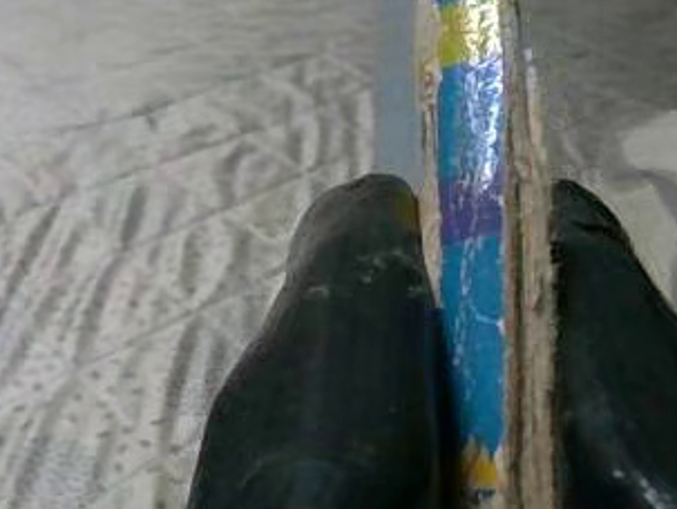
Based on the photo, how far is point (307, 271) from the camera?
7.2cm

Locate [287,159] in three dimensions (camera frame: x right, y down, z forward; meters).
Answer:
(-0.049, -0.091, 0.863)

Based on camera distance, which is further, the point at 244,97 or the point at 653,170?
the point at 244,97

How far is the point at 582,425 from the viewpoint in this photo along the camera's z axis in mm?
59

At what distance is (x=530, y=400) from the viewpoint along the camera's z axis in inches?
2.55

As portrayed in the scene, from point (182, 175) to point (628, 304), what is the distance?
792 mm

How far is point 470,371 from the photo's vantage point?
0.220ft

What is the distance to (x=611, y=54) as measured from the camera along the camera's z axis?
1075mm

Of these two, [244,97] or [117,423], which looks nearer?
[117,423]

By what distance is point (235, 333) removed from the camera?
67.6 centimetres

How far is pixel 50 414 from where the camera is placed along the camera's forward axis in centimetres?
61.2

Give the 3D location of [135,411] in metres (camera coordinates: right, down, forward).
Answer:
(-0.132, 0.102, 0.616)

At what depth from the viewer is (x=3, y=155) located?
0.854 meters

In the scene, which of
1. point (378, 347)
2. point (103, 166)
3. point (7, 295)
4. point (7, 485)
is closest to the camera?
point (378, 347)

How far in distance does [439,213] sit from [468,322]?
0.010m

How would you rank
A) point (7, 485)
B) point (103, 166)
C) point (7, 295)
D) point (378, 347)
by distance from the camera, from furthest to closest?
1. point (103, 166)
2. point (7, 295)
3. point (7, 485)
4. point (378, 347)

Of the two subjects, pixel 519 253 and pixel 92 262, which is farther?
pixel 92 262

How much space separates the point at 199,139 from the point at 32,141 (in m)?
0.156

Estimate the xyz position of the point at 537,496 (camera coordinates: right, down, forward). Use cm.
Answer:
(1.4, 1.7, 6.4)

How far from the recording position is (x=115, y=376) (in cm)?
63.9

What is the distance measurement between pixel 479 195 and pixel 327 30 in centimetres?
105.9
